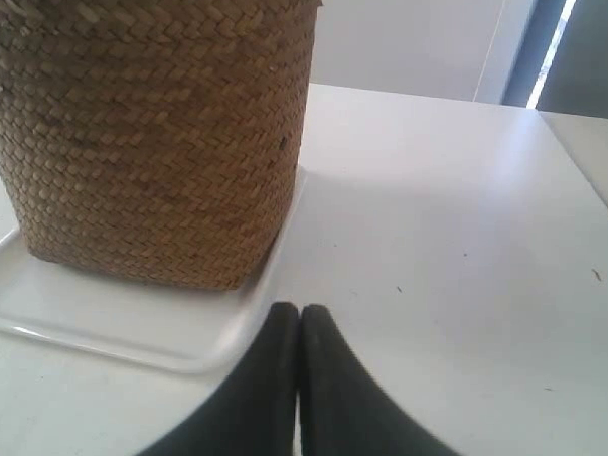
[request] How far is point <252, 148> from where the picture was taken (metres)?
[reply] 0.292 m
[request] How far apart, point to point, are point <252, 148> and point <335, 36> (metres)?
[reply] 0.803 m
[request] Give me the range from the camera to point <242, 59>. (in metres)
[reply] 0.253 m
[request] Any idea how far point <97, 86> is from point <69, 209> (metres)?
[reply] 0.093 m
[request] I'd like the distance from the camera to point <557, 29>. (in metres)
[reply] 0.901 m
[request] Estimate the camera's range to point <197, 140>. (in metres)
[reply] 0.269 m
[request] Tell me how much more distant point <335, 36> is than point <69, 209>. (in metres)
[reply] 0.710 m
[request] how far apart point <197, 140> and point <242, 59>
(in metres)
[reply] 0.049 m
